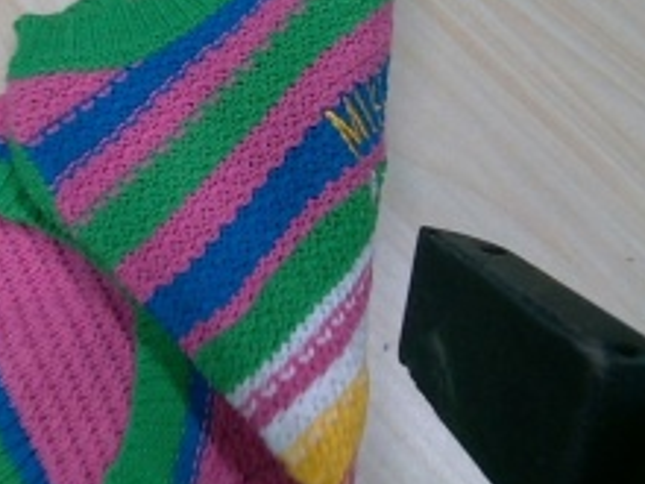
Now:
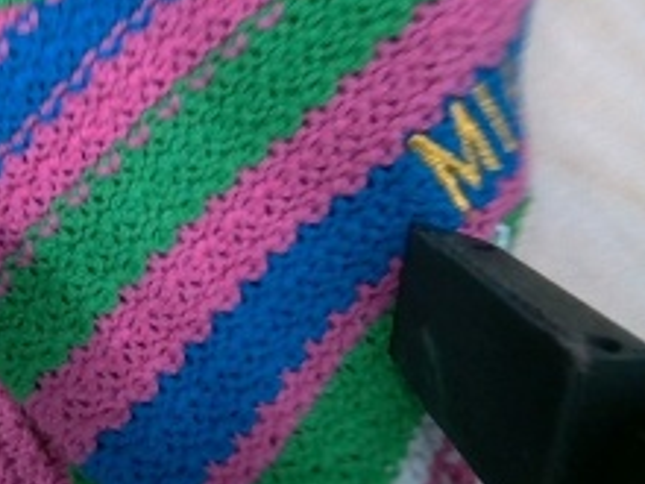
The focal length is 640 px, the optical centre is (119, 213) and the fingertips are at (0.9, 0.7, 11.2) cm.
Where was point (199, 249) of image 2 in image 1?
[213, 190]
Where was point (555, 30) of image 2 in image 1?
[404, 78]
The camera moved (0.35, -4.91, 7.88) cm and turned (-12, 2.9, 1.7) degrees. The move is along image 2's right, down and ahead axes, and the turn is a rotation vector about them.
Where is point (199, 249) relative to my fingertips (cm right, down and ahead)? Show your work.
Match in image 1: (213, 190)
Lens distortion: small
Corrected for the turn = (213, 190) rotated by (12, -2.9, -1.7) degrees = (180, 51)
Shift in y = 51 − 249 = -198 px
Pixels from centre = 51 − 213 = -162 px
Depth = (focal length × move down − pixels from centre × move ahead) ÷ shift = (640 × (-4.91) − (-162) × 7.88) ÷ (-198) = (-3142.4 − (-1276.56)) ÷ (-198) = -1865.84 ÷ (-198) = 9.4 cm
Right of the camera = (x − centre x) × depth ÷ focal length = (199 − 119) × 9.4 ÷ 640 = 1.2 cm
Down from the camera = (y − centre y) × depth ÷ focal length = (249 − 213) × 9.4 ÷ 640 = 0.5 cm
From the fingertips = (right, down, depth) − fingertips = (1.2, 0.5, 9.4) − (0.9, 0.7, 11.2) = (0.3, -0.2, -1.8) cm
Between the fingers? yes
